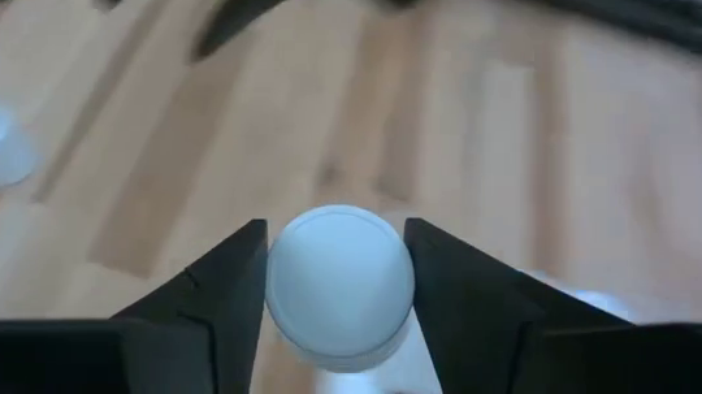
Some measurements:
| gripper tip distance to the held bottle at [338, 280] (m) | 0.016 |
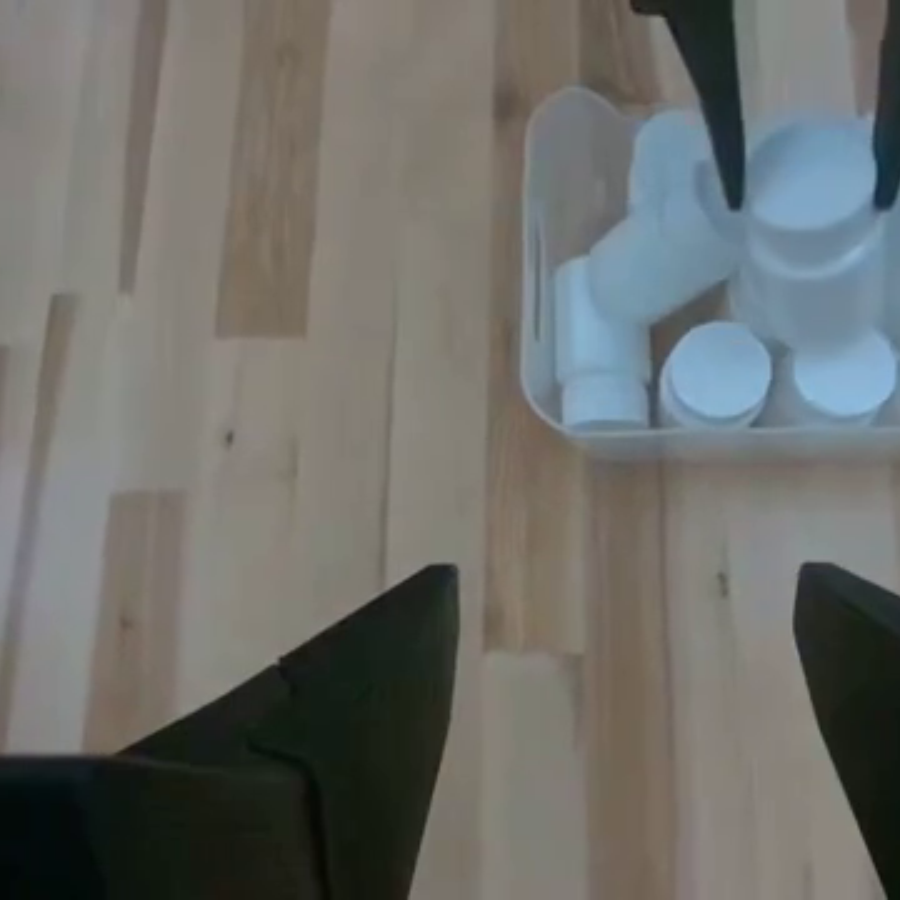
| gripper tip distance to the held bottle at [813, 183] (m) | 0.159 |
